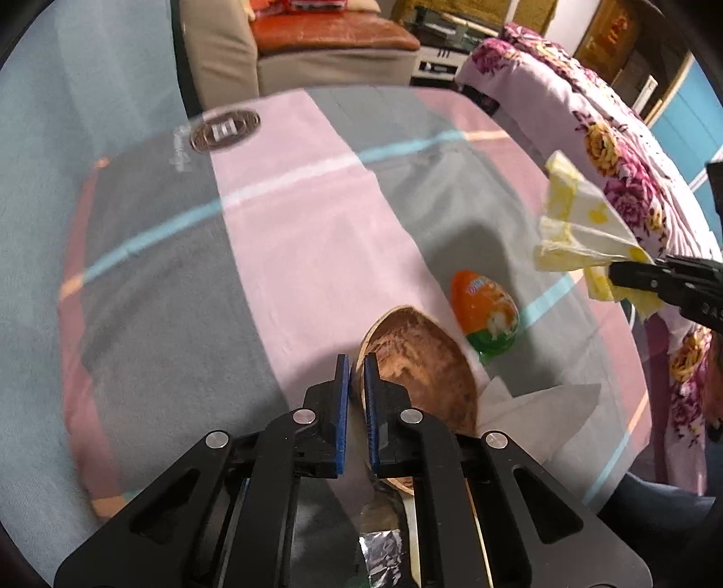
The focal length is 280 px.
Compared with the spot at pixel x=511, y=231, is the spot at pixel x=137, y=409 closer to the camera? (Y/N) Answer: Y
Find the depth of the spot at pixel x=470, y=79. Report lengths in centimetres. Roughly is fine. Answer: 58
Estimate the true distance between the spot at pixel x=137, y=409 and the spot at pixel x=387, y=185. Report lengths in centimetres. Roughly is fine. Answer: 27
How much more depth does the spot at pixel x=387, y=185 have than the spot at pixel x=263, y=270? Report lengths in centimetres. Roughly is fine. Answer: 4
